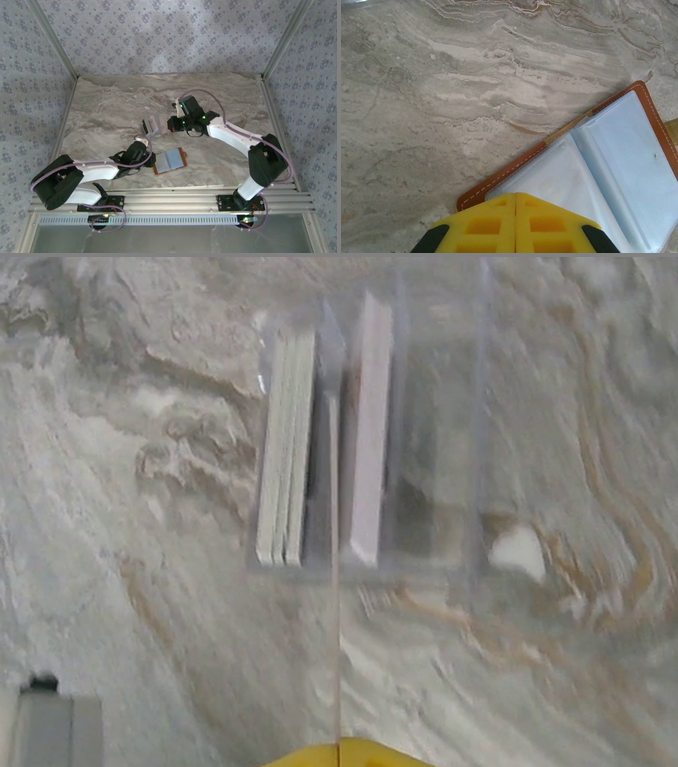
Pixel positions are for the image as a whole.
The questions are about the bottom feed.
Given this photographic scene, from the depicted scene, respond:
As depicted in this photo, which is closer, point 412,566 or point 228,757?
point 412,566

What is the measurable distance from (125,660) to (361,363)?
0.723 feet

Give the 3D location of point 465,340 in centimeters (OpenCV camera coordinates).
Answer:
(5.2, -7.0, 24.4)

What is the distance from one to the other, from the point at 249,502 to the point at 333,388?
98mm

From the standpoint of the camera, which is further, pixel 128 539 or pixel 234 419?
pixel 128 539

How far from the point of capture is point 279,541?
207 millimetres

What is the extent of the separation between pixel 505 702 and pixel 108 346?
0.315 meters

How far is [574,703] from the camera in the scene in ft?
0.652

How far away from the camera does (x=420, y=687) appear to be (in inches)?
8.99

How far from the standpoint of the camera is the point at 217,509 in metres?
0.301

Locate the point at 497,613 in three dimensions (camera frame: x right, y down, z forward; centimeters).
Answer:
(5.9, 3.8, 21.8)

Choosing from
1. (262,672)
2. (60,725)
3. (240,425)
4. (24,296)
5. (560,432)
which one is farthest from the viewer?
(24,296)

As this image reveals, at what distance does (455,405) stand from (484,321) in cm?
3.5

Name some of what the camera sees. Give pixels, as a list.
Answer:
- clear box (442, 445)

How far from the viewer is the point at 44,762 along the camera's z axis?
6.09 inches

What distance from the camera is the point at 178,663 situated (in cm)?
29.7

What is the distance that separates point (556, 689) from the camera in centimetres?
20.2

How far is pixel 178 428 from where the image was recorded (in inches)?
12.85
